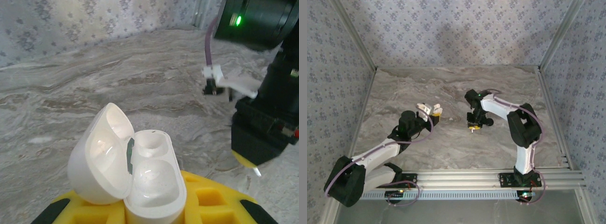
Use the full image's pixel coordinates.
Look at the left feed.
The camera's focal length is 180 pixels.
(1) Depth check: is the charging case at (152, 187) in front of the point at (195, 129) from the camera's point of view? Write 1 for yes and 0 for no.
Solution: 1
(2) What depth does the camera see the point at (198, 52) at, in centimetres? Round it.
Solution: Approximately 57 cm.
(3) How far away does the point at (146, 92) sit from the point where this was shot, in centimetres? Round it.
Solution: It's roughly 40 cm from the lens.
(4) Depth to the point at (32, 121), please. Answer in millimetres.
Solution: Approximately 308 mm.
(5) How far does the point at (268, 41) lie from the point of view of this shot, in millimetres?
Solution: 160 mm.
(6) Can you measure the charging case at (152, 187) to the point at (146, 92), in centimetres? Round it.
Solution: Estimated: 34 cm.
